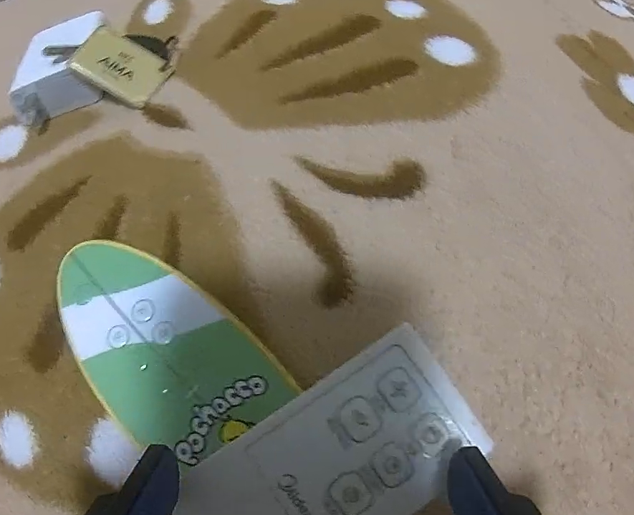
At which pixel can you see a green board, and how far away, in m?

<165, 349>, 0.143 m

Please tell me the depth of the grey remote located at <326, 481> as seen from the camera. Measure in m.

0.120 m.

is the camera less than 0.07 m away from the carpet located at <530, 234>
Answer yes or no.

No.

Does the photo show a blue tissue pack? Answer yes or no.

No.

